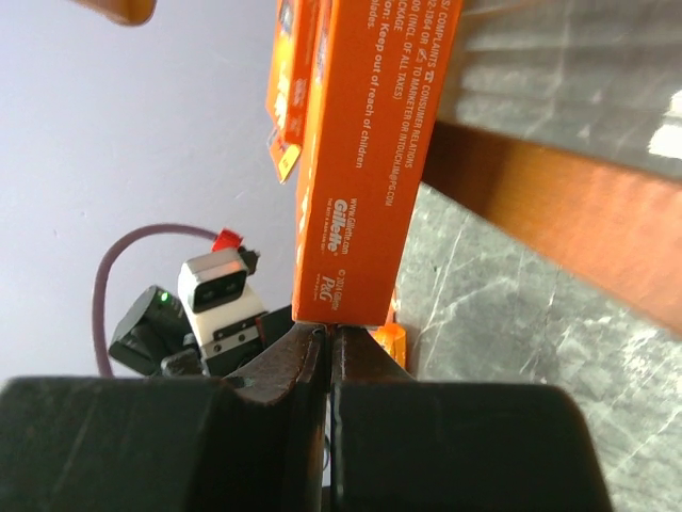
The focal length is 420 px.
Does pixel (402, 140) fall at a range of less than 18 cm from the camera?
Yep
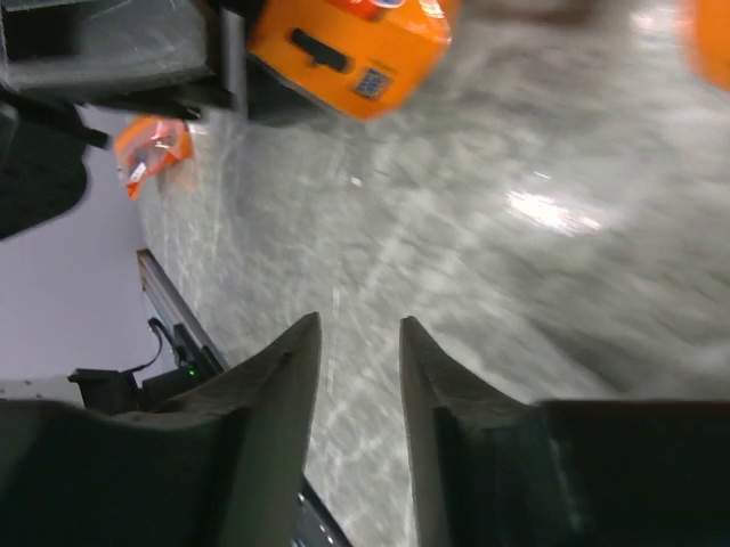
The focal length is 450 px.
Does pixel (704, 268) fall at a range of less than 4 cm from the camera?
Nope
